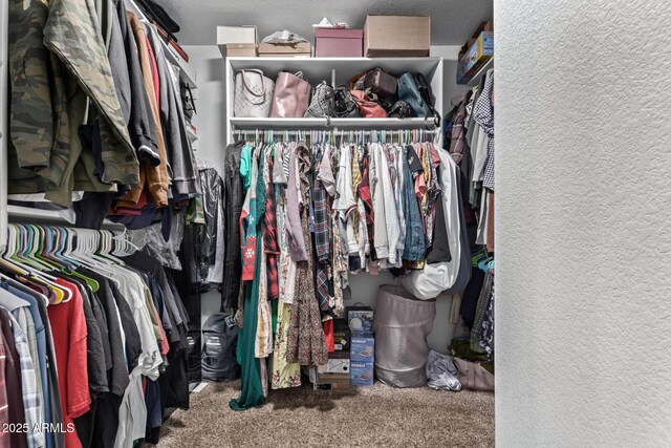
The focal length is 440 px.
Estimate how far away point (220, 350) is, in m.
2.747
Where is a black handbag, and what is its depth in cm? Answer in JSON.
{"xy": [417, 97], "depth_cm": 270.4}
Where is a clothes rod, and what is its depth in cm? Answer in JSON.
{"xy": [340, 133], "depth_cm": 279.0}
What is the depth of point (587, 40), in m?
0.987
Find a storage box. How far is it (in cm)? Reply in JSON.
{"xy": [396, 36], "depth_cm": 257.7}
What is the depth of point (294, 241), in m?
2.381
